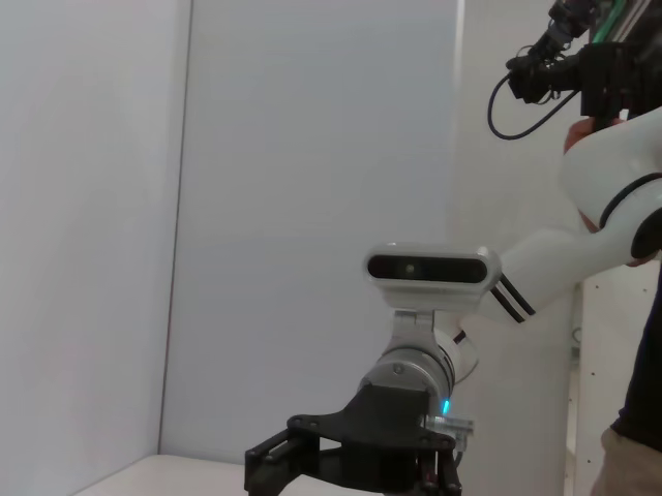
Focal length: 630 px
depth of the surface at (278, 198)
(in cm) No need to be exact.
Depth: 86 cm.
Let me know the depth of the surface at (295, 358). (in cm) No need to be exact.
It's roughly 85 cm from the lens.
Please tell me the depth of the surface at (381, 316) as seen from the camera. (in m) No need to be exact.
Approximately 0.83 m.
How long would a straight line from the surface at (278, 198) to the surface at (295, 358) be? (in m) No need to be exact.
My estimate is 0.22 m.
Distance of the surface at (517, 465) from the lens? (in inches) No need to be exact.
It's 62 in away.
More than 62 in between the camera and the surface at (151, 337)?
Nope
